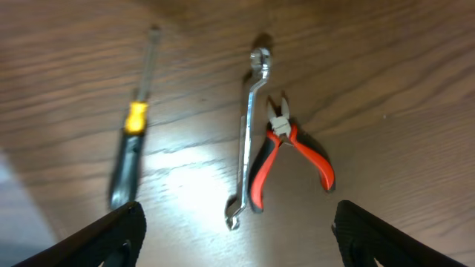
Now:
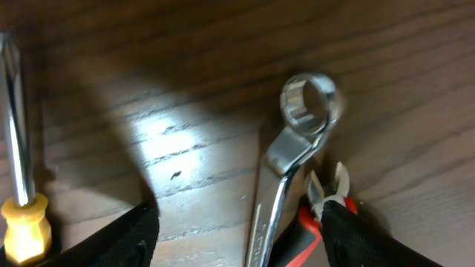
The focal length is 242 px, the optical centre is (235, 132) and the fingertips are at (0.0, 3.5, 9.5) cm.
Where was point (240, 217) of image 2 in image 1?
[234, 135]
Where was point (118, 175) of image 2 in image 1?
[176, 97]
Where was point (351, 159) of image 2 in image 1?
[290, 100]
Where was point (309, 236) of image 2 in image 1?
[272, 143]
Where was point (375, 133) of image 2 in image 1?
[301, 86]
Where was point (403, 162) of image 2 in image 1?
[324, 106]
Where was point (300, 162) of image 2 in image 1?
[258, 86]
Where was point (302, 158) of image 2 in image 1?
[259, 84]
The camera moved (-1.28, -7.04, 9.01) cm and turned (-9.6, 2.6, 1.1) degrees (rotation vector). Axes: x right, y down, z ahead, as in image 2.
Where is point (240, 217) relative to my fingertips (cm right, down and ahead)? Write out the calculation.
Match in image 1: (234, 135)
Lens distortion: small
Corrected for the turn = (234, 135) rotated by (9.6, -2.6, -1.1) degrees = (223, 94)
Disparity in y = 94 − 217 = -123 px
Pixels from centre = 94 − 132 = -38 px
Depth = (focal length × move down − pixels from centre × move ahead) ÷ disparity = (242 × (-7.04) − (-38) × 9.01) ÷ (-123) = (-1703.68 − (-342.38)) ÷ (-123) = -1361.3 ÷ (-123) = 11.1 cm
Right of the camera = (x − centre x) × depth ÷ focal length = (240 − 235) × 11.1 ÷ 242 = 0.2 cm
Down from the camera = (y − centre y) × depth ÷ focal length = (217 − 132) × 11.1 ÷ 242 = 3.9 cm
From the fingertips = (right, down, depth) − fingertips = (0.2, 3.9, 11.1) − (0.0, 3.5, 9.5) = (0.2, 0.4, 1.6) cm
Between the fingers? maybe
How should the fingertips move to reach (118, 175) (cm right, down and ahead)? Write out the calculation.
Match in image 1: (176, 97)
Lens distortion: small
Corrected for the turn = (176, 97) rotated by (9.6, -2.6, -1.1) degrees = (161, 55)
Disparity in y = 55 − 175 = -120 px
Pixels from centre = 55 − 132 = -77 px
Depth = (focal length × move down − pixels from centre × move ahead) ÷ disparity = (242 × (-7.04) − (-77) × 9.01) ÷ (-120) = (-1703.68 − (-693.77)) ÷ (-120) = -1009.91 ÷ (-120) = 8.4 cm
Right of the camera = (x − centre x) × depth ÷ focal length = (118 − 235) × 8.4 ÷ 242 = -4.1 cm
Down from the camera = (y − centre y) × depth ÷ focal length = (175 − 132) × 8.4 ÷ 242 = 1.5 cm
From the fingertips = (right, down, depth) − fingertips = (-4.1, 1.5, 8.4) − (0.0, 3.5, 9.5) = (-4.1, -2.0, -1.1) cm
Between the fingers? no
